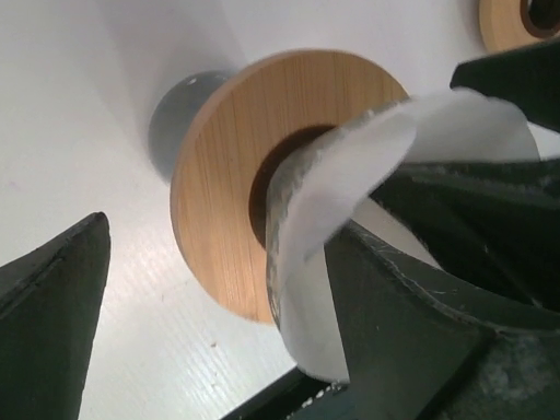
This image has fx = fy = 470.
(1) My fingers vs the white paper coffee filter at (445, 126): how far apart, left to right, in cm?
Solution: Right by 7.0cm
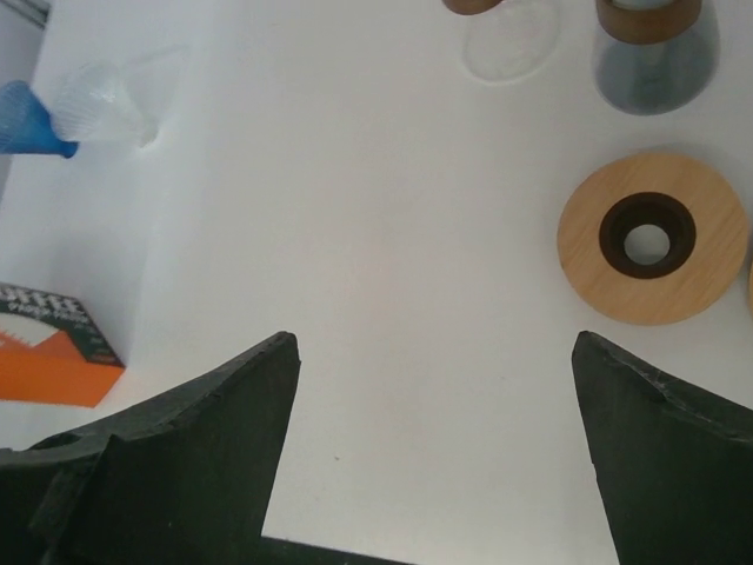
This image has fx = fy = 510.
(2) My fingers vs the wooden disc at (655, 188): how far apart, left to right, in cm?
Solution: Right by 14.9cm
